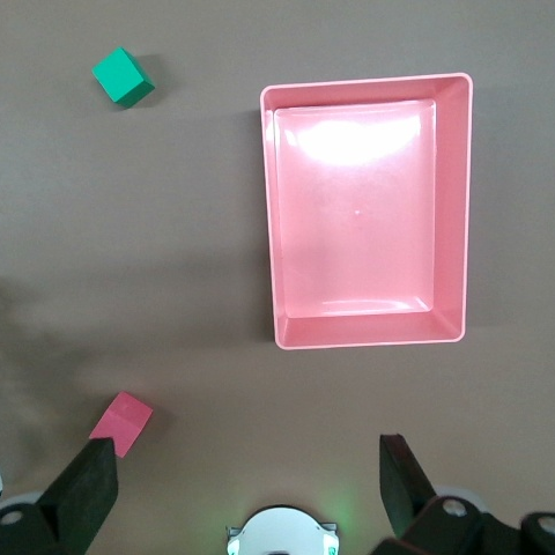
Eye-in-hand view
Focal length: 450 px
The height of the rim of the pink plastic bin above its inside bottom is 9.4 cm.
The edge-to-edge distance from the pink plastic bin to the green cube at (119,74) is 14.7 cm.
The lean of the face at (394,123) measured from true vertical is 89 deg.
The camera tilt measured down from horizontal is 77 deg.
